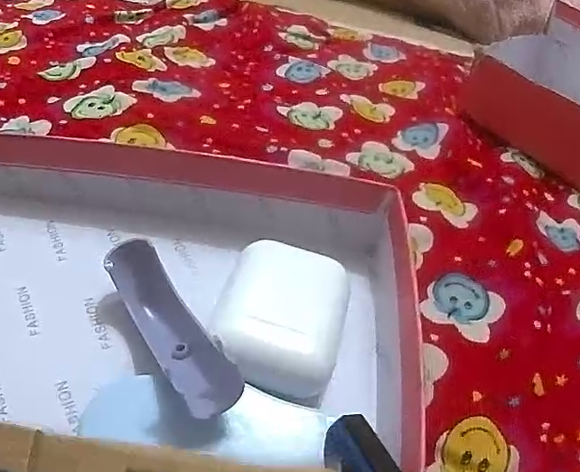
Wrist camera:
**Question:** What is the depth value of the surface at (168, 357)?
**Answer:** 16.1 cm

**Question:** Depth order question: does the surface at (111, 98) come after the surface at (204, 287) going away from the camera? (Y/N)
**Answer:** Y

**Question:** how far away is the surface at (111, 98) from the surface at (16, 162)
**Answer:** 10.3 cm

